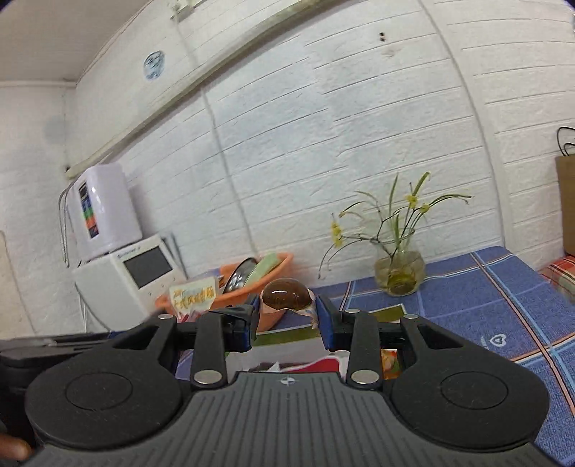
- Where in the image do you see a brown wrapped egg, and how far from the camera (in millimeters)?
- (286, 295), 136 millimeters
